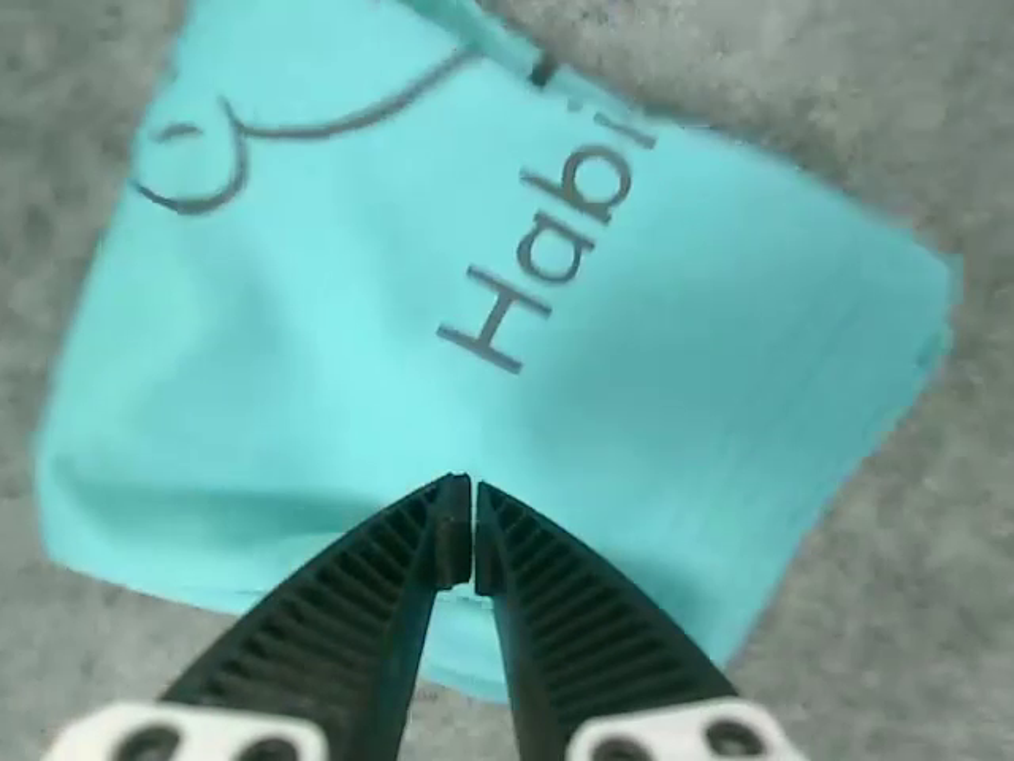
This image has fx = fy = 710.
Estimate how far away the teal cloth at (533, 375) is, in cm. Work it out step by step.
Real size ≈ 16.4 cm
Opposite edges: (110, 230), (841, 482)
Size in the image = √((841 − 110)² + (482 − 230)²) = 773 px
Distance from the camera = focal length × real size ÷ size in the image = 710 × 16.4 ÷ 773 = 15.1 cm
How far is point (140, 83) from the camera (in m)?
0.155
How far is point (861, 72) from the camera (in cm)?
15.8
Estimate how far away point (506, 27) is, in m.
0.147
